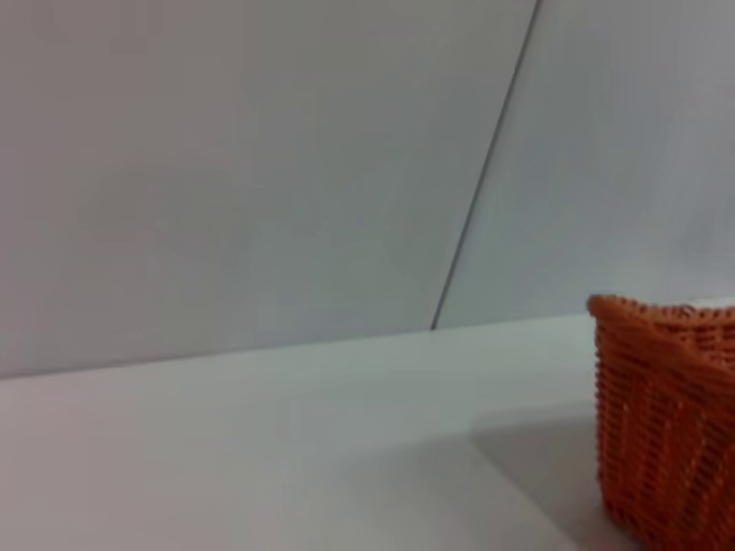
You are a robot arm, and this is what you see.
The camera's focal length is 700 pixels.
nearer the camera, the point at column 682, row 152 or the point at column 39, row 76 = The point at column 39, row 76
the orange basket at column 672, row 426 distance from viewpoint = 0.27 metres
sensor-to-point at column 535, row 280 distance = 0.51 metres
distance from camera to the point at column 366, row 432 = 0.34 metres
